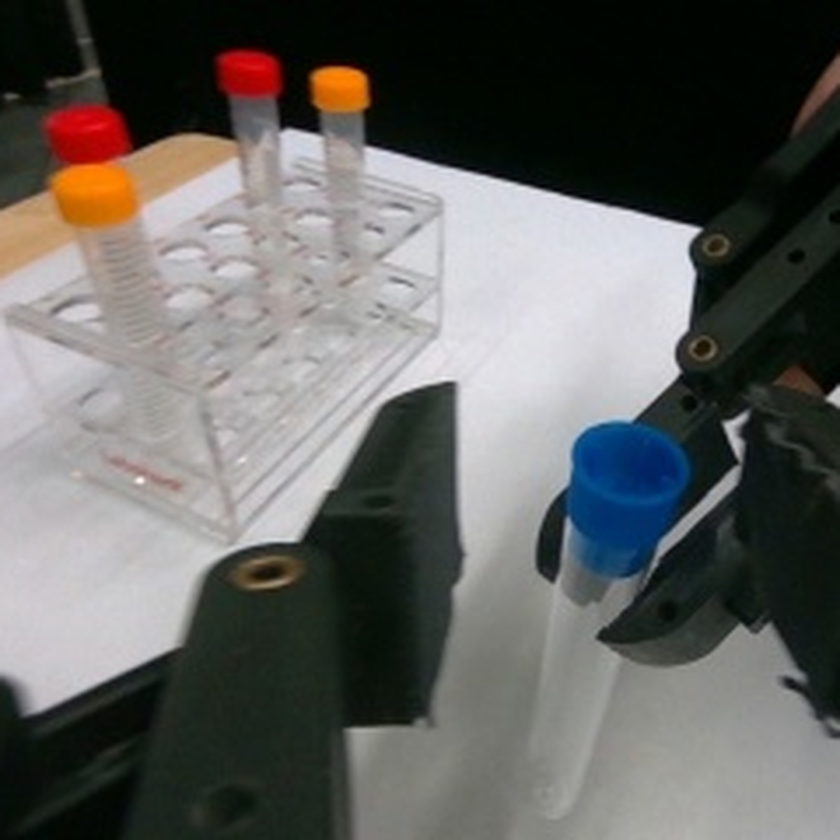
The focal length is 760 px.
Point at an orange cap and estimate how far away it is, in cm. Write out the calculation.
Position in the image: (96, 197)
Edges: (94, 166), (94, 225)
Apparent size = 225 - 166 = 59 px
True size ~ 1.7 cm
Distance from the camera = focal length * true size / apparent size = 760 * 1.7 / 59 = 21.9 cm
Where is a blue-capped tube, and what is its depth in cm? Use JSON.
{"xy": [631, 470], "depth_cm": 11.3}
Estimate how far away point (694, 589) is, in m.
0.119
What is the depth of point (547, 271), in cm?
43.7
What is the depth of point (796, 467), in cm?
8.2
